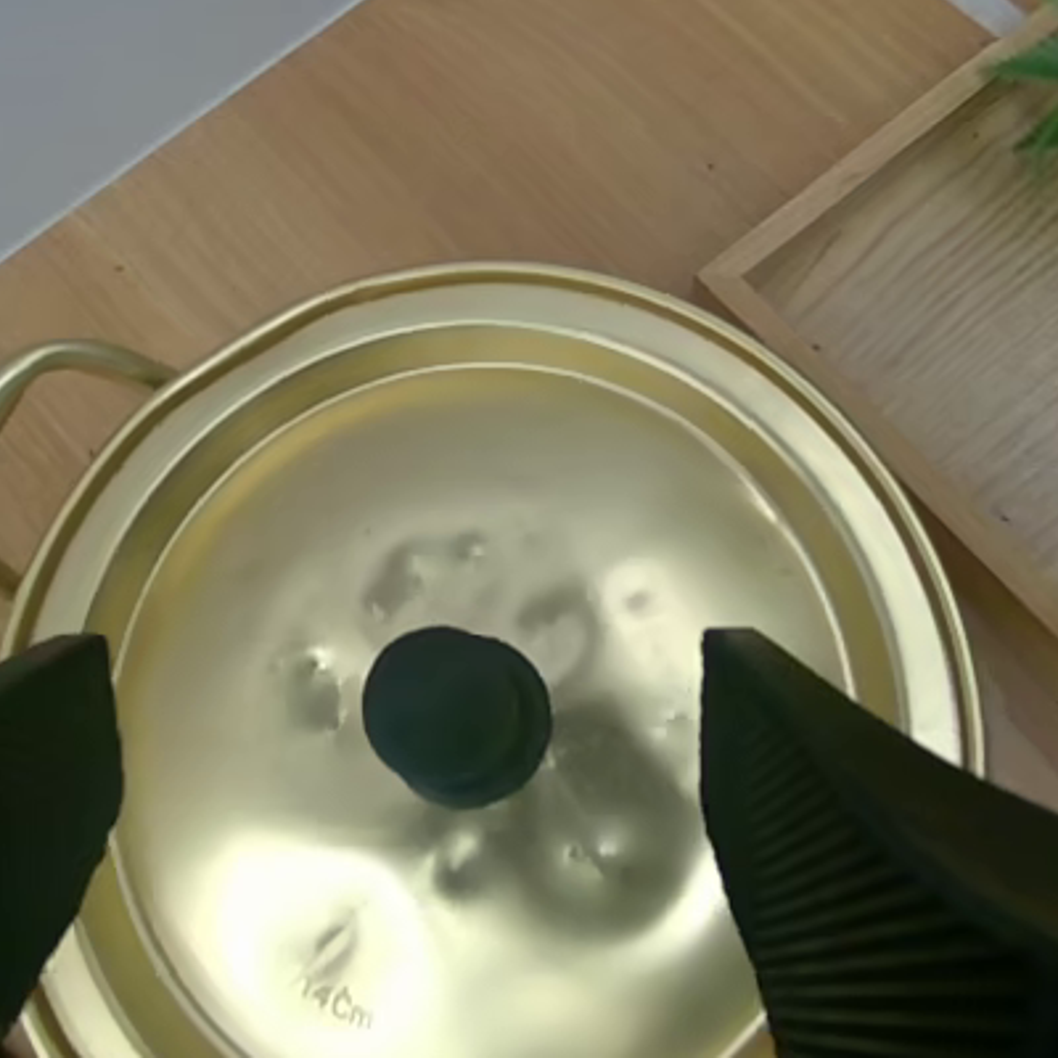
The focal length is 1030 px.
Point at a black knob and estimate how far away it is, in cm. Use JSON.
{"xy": [453, 702], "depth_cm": 15.1}
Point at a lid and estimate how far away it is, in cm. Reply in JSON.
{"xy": [406, 562], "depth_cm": 18.5}
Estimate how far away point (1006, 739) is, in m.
0.23
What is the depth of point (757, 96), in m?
0.29
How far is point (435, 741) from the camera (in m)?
0.15
